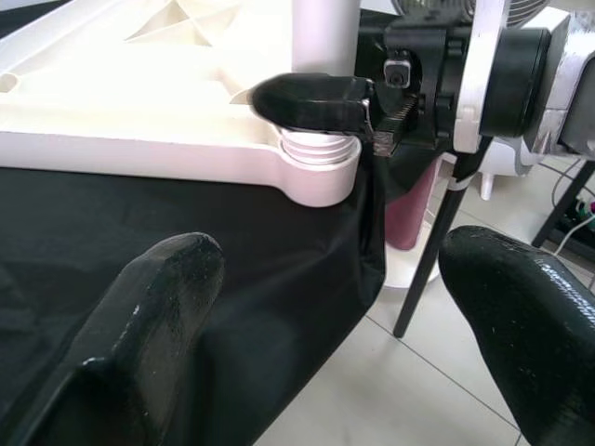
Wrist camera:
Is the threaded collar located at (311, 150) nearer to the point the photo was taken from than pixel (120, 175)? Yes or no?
yes
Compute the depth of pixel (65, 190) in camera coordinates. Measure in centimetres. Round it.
About 23 cm.
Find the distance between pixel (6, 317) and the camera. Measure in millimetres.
Roughly 167 mm from the viewpoint.
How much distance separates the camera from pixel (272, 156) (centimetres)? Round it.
21 cm.
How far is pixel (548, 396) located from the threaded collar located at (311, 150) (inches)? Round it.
Approximately 6 in.
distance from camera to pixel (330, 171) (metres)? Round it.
The camera is 0.20 m from pixel (330, 171).
